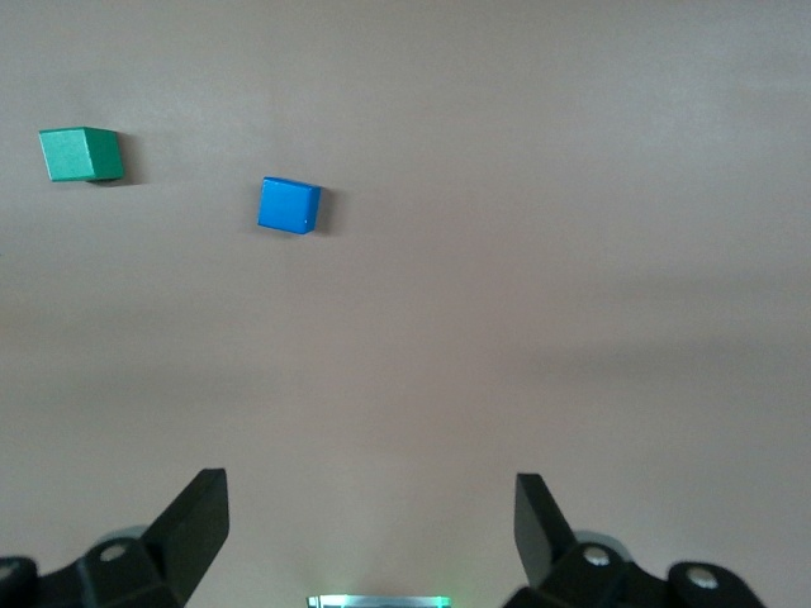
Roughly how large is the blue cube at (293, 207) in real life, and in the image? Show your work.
Real size ≈ 5.8 cm
Edges: (260, 200), (317, 212)
Size in pixels = sqrt((317 - 260)^2 + (212 - 200)^2) = 58 px
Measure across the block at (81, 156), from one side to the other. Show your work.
Real size ≈ 5.1 cm
Edges: (79, 126), (83, 179)
Size in pixels = sqrt((83 - 79)^2 + (179 - 126)^2) = 53 px
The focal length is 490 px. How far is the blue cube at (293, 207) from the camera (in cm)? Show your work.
Depth = focal length * real size / size in pixels = 490 * 5.8 / 58 = 49.0 cm
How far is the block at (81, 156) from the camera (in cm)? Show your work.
Depth = focal length * real size / size in pixels = 490 * 5.1 / 53 = 47.2 cm
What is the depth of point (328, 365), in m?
0.584
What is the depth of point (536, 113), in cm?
50.3
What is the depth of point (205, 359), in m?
0.590
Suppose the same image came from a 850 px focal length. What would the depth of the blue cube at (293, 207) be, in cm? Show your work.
Depth = focal length * real size / size in pixels = 850 * 5.8 / 58 = 85.0 cm
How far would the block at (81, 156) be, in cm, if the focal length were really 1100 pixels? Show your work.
Depth = focal length * real size / size in pixels = 1100 * 5.1 / 53 = 105.8 cm
